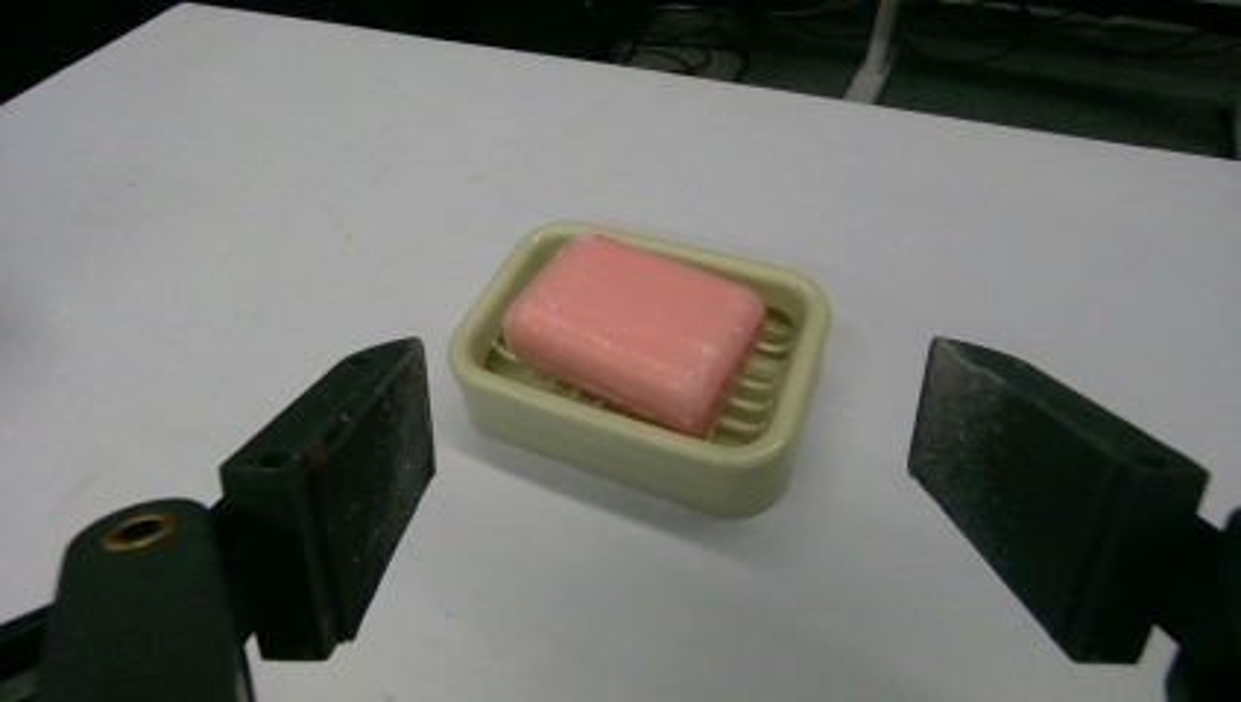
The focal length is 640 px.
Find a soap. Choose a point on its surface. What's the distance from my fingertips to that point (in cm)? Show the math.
Where the fingertips would meet: at (669, 399), depth ≈ 11.2 cm
Soap: at (636, 331), depth ≈ 20.3 cm
Ahead = object depth − fingertip depth = 20.3 − 11.2 = 9.1 cm
Right of the fingertips ≈ -0.3 cm
Down from the fingertips ≈ -1.5 cm
Total distance = √(ahead² + right² + down²) = √(9.1² + (-0.3)² + (-1.5)²) = 9.2 cm
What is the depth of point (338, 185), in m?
0.34
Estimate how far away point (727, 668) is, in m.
0.18
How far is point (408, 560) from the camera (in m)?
0.21
